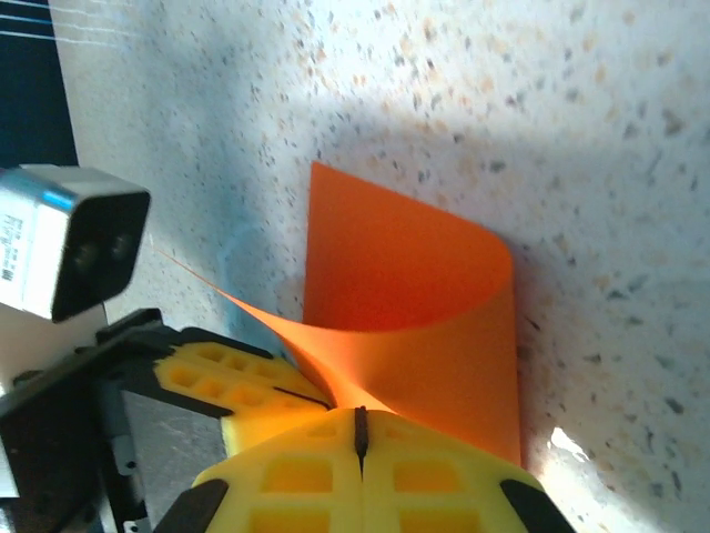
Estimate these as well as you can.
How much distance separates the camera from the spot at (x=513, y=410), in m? 0.093
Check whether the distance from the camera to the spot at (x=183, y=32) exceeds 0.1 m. Yes.
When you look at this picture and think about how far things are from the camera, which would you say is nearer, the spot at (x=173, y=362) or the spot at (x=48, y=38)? spot at (x=173, y=362)
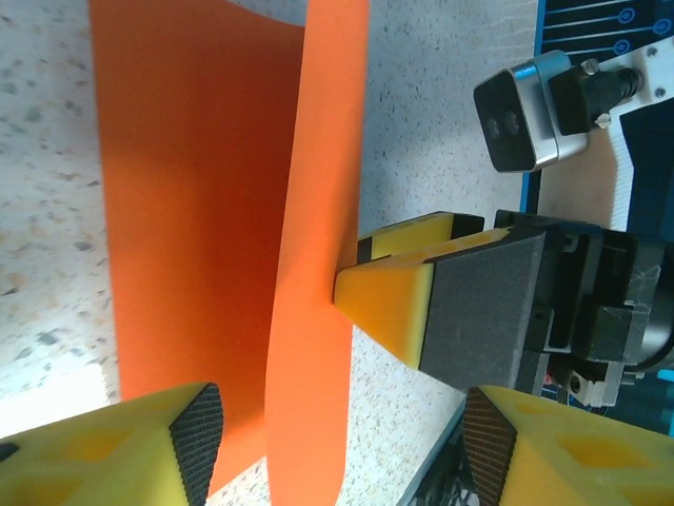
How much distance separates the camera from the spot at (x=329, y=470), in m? 0.182
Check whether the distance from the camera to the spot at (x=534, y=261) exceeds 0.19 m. No.
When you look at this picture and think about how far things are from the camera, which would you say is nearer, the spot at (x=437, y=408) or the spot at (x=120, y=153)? spot at (x=120, y=153)
